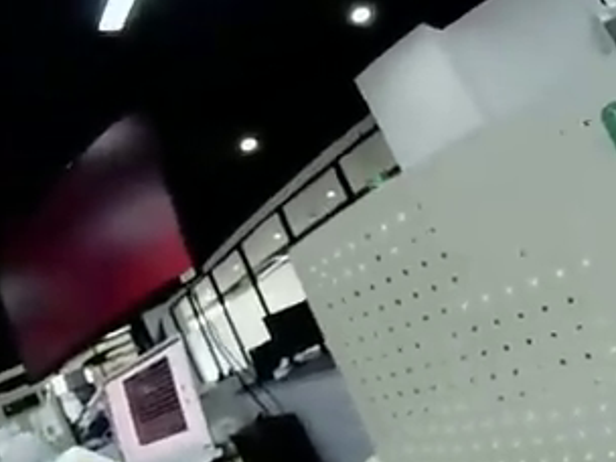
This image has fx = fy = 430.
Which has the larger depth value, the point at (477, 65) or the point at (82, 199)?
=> the point at (477, 65)
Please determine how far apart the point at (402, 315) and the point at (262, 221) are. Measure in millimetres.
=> approximately 4896 millimeters
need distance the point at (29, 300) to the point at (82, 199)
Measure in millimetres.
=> approximately 294 millimeters
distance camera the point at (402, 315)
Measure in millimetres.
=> approximately 446 millimeters
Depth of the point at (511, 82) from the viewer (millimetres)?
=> approximately 2473 millimeters
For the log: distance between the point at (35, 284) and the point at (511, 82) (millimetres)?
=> approximately 2750 millimeters
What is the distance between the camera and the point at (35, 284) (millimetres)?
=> approximately 833 millimeters
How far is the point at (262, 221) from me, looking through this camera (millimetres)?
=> approximately 5292 millimeters
